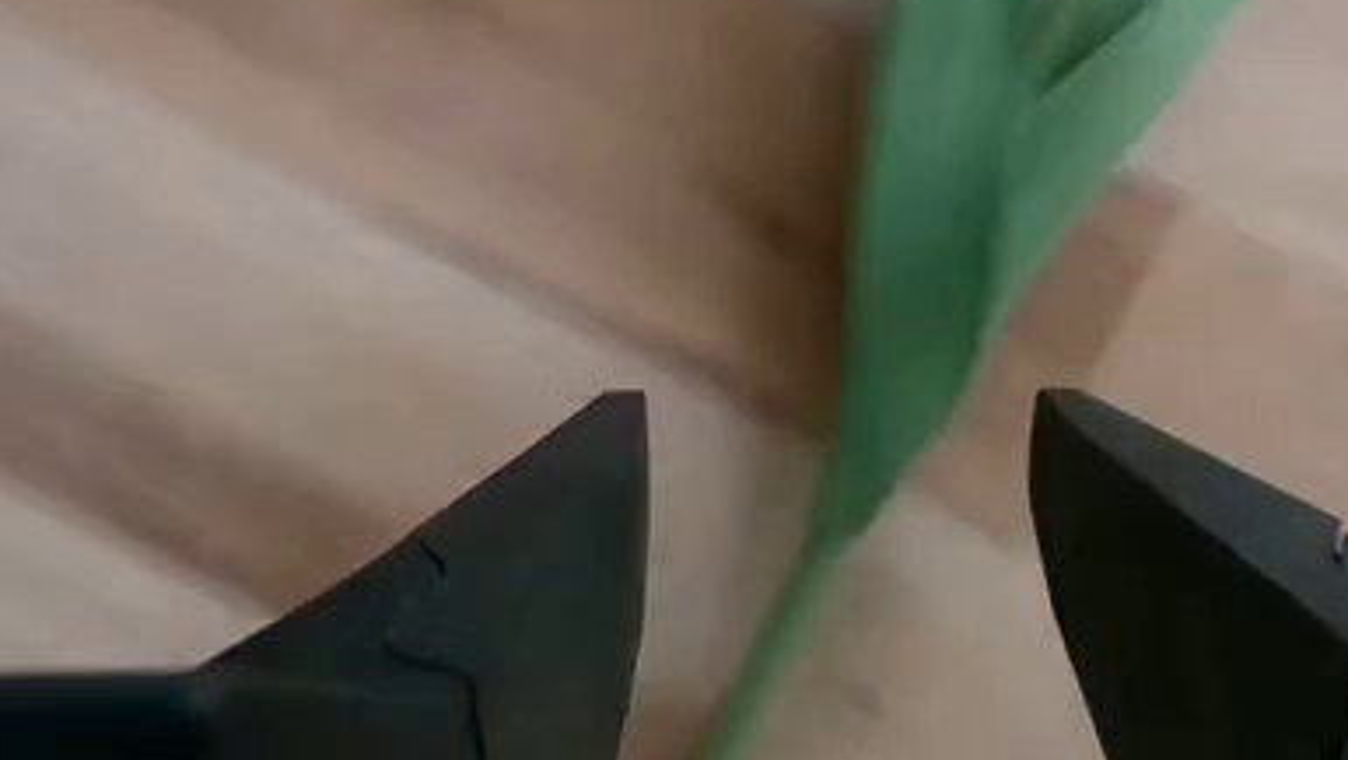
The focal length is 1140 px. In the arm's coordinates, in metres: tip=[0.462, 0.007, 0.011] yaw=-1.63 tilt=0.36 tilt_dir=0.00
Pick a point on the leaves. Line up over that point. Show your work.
Leaves: at (1013, 103)
Where the gripper would land: (853, 420)
Offset right in the picture ≈ 0.016 m
Offset up in the picture ≈ 0.033 m
Picture right, in the arm's axes = (cos(yaw), sin(yaw)) = (cos(-1.63), sin(-1.63)) = (-0.059, -0.998)
Picture up, in the arm's axes = (-sin(yaw), cos(yaw)) = (0.998, -0.059)
Move = offset right × picture right + offset up × picture up = 0.016 × (-0.059, -0.998) + 0.033 × (0.998, -0.059) = (0.032, -0.018) m
New position = tip + move = (0.462, 0.007) + (0.032, -0.018) = (0.494, -0.011) m
Distance to move = √(0.032² + (-0.018)²) = 0.037 m
Lined up before moving (within 0.02 m)? 0.037 ≥ 0.02, so no
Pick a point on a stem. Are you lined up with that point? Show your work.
Stem: at (782, 611)
Where the gripper would land: (853, 420)
Offset right in the picture ≈ -0.008 m
Offset up in the picture ≈ -0.022 m
Picture right, in the arm's axes = (cos(yaw), sin(yaw)) = (cos(-1.63), sin(-1.63)) = (-0.059, -0.998)
Picture up, in the arm's axes = (-sin(yaw), cos(yaw)) = (0.998, -0.059)
Move = offset right × picture right + offset up × picture up = -0.008 × (-0.059, -0.998) + (-0.022) × (0.998, -0.059) = (-0.021, 0.009) m
New position = tip + move = (0.462, 0.007) + (-0.021, 0.009) = (0.441, 0.016) m
Distance to move = √((-0.021)² + 0.009²) = 0.023 m
Lined up (within 0.02 m)? 0.023 ≥ 0.02, so no
